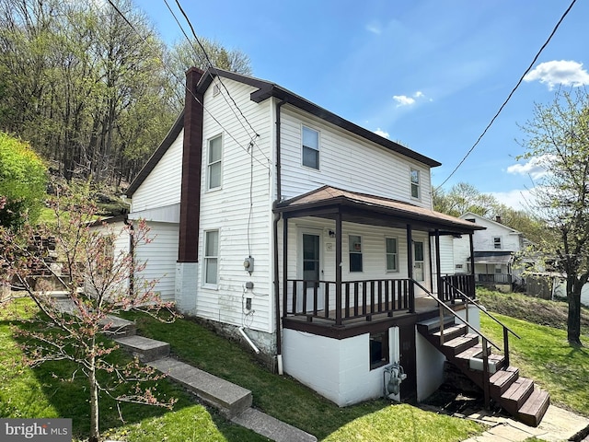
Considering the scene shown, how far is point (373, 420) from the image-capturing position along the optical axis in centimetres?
568

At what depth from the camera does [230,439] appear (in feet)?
14.1

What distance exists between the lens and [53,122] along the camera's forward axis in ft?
70.0

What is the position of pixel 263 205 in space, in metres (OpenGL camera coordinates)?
(-0.72, 0.36, -7.72)

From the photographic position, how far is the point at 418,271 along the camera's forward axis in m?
12.5

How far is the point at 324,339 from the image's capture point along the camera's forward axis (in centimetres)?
654

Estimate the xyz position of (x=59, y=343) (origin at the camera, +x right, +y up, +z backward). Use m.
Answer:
(-4.27, -2.22, -5.99)

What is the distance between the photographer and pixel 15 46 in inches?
821

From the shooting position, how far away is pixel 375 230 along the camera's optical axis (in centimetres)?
1045

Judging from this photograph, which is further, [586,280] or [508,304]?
[508,304]

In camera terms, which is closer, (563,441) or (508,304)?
(563,441)

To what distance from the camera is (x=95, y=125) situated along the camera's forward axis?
2381cm

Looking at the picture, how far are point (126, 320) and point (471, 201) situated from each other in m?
41.1

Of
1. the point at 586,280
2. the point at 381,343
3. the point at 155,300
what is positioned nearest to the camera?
the point at 155,300

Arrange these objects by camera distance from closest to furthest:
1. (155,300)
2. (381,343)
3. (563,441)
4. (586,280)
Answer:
(155,300)
(563,441)
(381,343)
(586,280)

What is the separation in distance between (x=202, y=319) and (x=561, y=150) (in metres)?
14.9

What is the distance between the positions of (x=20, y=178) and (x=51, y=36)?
16171mm

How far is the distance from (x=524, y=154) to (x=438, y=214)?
629 centimetres

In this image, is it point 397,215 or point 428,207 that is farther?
point 428,207

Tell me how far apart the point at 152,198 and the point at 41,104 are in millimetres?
15820

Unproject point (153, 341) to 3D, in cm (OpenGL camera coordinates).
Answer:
(-298, -253, -695)

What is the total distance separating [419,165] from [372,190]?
3.76 m

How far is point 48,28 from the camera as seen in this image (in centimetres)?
2138
